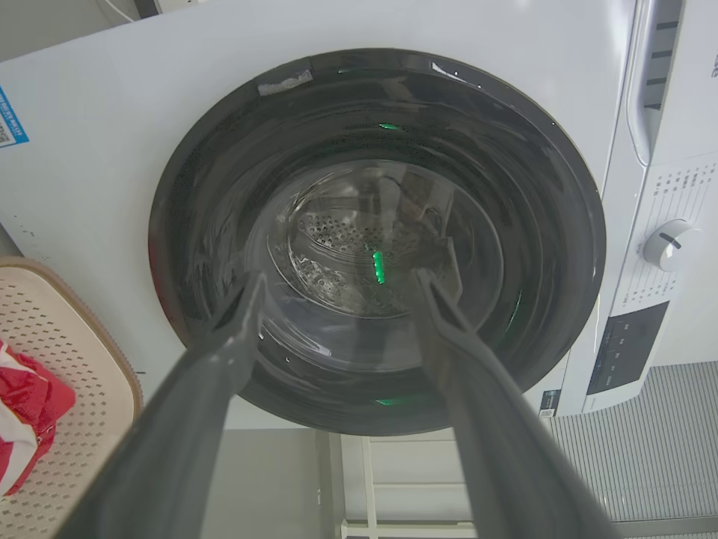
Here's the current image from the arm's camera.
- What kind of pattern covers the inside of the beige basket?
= It is covered with rows of small holes.
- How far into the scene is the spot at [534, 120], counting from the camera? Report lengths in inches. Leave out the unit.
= 12.7
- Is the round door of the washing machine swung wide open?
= No, the round door is closed.
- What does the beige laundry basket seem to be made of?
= Plastic
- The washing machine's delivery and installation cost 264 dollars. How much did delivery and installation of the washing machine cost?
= 264 dollars
